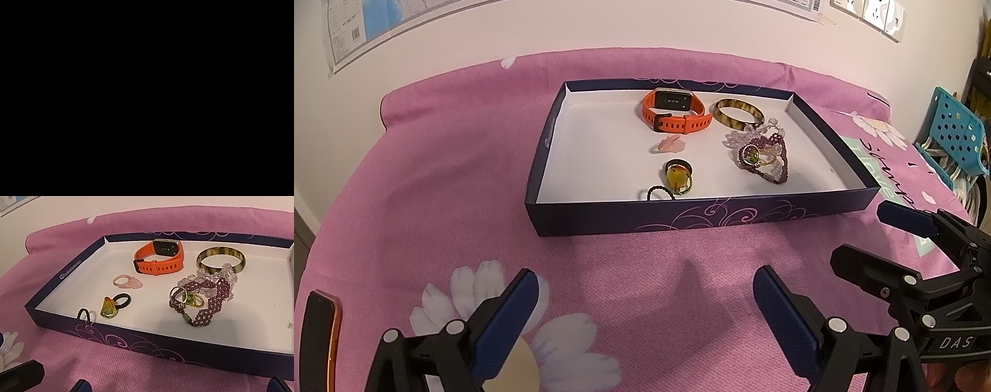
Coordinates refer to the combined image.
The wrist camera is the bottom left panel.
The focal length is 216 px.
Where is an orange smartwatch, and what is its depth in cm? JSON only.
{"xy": [160, 262], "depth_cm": 25.2}
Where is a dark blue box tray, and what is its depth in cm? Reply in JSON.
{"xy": [177, 355], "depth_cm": 16.2}
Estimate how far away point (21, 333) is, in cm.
22.6
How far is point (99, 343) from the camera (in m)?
0.195
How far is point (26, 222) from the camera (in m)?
0.480
